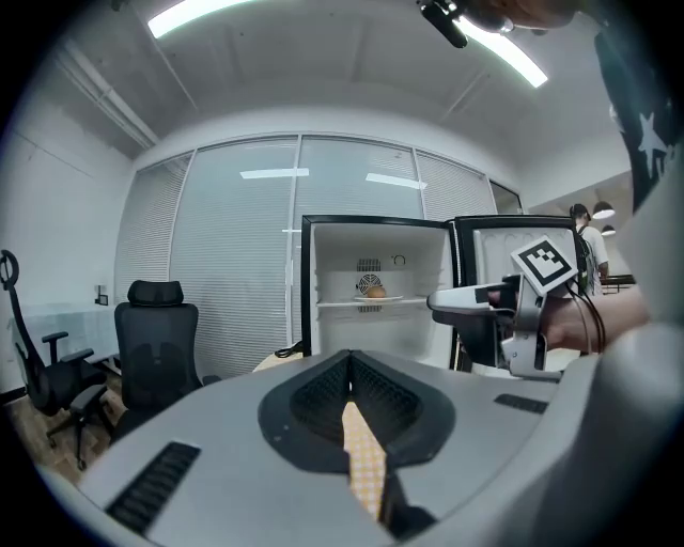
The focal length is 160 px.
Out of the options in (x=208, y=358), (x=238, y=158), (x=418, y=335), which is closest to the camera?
(x=418, y=335)

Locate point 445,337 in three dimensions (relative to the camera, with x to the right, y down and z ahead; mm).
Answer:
(289, 182, 399)

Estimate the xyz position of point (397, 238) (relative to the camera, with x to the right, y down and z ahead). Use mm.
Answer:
(163, -105, 473)

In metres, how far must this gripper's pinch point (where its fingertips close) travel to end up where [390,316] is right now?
0.52

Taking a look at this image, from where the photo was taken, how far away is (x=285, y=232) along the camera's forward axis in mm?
1128

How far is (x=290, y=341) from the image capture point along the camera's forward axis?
1079mm

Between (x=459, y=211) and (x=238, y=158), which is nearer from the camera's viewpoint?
(x=238, y=158)

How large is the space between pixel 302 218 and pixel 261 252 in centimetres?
87.6

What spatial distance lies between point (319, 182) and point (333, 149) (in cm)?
39.5

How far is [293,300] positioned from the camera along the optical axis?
1110 mm

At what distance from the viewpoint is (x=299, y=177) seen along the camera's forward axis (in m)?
1.18

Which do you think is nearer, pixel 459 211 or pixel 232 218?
pixel 232 218

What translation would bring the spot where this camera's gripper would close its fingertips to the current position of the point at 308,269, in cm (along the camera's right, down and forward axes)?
(-9.0, -6.1, 25.7)

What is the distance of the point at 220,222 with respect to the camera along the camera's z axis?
42.00 inches

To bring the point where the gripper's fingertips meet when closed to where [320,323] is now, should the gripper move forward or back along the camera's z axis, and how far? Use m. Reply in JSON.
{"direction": "forward", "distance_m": 0.307}

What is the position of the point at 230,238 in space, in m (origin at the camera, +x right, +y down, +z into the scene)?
(-0.862, -0.263, 1.070)

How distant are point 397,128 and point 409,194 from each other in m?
0.84

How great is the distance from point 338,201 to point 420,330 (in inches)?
42.06

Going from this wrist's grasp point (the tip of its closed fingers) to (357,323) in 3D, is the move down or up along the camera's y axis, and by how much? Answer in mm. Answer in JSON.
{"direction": "down", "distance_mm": 130}

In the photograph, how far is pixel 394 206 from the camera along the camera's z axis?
1.26 m

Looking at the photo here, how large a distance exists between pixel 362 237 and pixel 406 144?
1571 mm

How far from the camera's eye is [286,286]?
1103mm

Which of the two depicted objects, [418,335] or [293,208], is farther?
[293,208]

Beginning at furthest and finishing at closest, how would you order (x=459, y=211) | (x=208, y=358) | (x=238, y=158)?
(x=459, y=211)
(x=238, y=158)
(x=208, y=358)

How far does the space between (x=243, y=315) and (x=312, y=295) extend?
38.42 inches

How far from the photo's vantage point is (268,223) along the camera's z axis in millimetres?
1117

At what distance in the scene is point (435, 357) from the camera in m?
0.44
